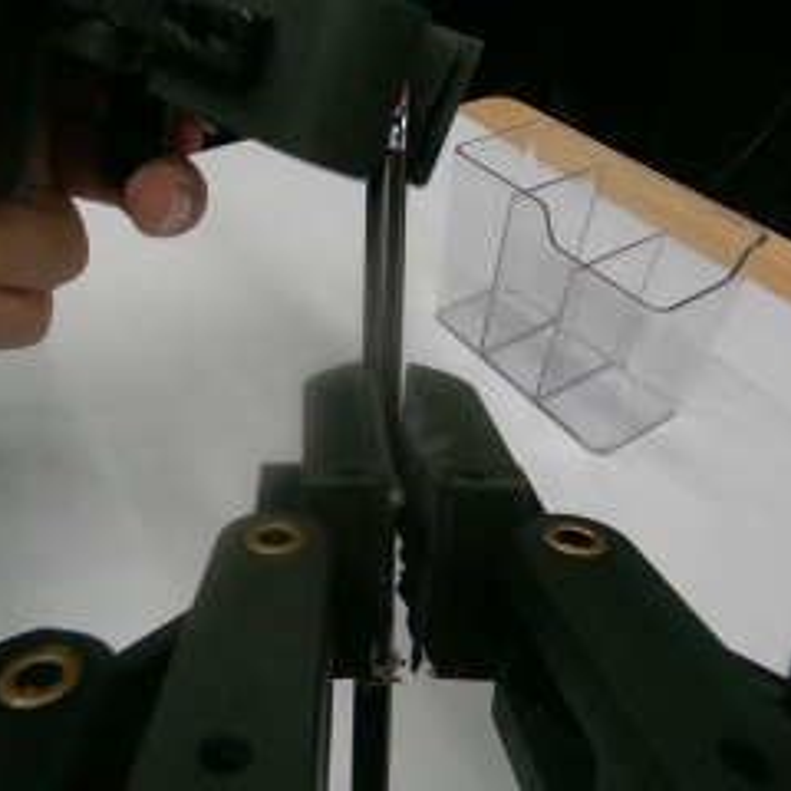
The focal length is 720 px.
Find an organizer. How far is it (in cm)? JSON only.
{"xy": [568, 311], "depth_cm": 31.2}
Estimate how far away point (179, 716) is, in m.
0.051
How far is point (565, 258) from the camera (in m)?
0.300
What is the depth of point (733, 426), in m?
0.345
